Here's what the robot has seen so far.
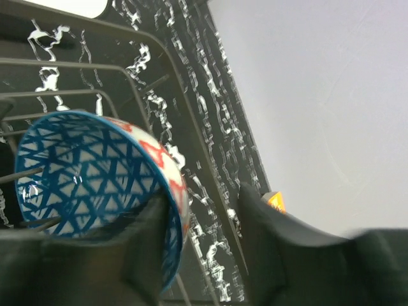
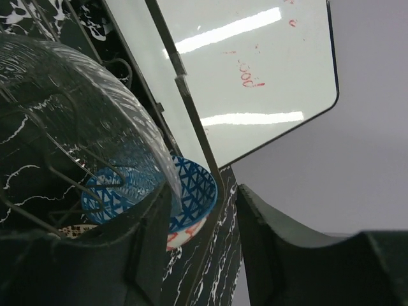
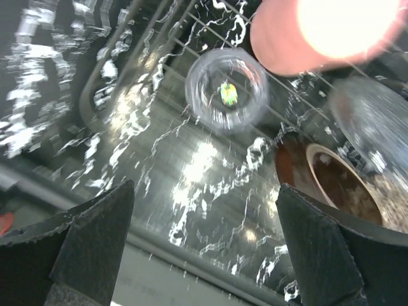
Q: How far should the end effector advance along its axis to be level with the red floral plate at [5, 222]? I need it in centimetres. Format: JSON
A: {"estimate_cm": 8.2}
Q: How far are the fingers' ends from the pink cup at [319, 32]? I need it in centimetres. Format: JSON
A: {"estimate_cm": 11.8}
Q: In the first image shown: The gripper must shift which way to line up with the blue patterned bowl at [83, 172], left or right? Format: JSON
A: {"estimate": "left"}
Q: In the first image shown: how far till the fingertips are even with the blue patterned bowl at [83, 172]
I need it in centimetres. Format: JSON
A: {"estimate_cm": 1.6}
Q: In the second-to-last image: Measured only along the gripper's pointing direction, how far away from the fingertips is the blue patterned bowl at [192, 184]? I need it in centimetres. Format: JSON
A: {"estimate_cm": 5.0}
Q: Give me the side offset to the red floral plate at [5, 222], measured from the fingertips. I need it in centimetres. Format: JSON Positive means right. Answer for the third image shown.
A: {"right_cm": -30.0}
